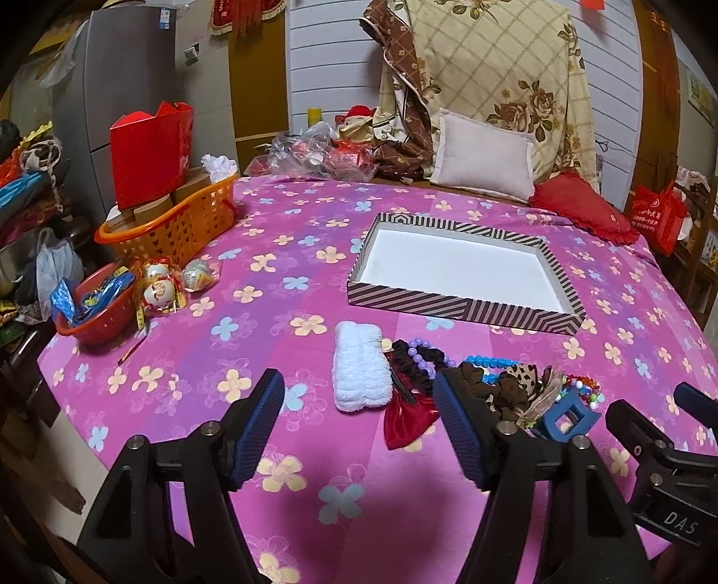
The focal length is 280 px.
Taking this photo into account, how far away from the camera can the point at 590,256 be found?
0.481 m

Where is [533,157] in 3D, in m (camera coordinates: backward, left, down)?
(-0.861, -0.722, -0.596)

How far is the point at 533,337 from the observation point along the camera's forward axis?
0.304m

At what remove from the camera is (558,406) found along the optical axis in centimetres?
19.7

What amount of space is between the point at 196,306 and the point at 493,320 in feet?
1.338

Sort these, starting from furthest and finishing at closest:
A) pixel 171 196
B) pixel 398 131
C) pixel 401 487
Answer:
pixel 398 131, pixel 171 196, pixel 401 487

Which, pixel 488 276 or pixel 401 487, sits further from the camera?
pixel 488 276

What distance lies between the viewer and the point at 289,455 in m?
0.205

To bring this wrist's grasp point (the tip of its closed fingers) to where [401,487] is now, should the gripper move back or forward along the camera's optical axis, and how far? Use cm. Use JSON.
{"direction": "forward", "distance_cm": 5.2}

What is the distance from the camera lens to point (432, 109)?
0.884 m

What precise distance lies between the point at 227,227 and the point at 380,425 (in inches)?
20.58

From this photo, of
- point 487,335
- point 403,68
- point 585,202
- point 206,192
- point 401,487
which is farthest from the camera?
point 403,68

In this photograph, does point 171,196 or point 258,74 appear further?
point 258,74

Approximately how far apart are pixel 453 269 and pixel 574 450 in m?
0.380

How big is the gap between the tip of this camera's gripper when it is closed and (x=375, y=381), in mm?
100

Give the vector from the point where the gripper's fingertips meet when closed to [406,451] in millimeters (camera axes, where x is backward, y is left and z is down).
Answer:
(-78, -41, 93)

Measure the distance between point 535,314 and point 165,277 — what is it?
52.5 centimetres

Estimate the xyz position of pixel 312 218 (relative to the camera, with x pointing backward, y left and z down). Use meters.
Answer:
(-0.575, 0.103, -0.179)

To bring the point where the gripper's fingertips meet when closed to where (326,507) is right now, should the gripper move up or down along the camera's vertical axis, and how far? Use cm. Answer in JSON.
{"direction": "down", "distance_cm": 12.5}

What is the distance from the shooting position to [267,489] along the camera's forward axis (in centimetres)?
17.8

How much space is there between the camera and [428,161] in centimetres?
90.2

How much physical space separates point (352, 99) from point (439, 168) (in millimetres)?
533

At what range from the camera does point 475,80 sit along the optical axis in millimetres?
745

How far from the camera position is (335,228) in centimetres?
53.2

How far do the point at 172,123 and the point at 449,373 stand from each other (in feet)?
1.785

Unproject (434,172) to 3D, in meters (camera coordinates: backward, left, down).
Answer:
(-0.906, -0.273, -0.470)

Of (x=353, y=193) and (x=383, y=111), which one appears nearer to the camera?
(x=353, y=193)
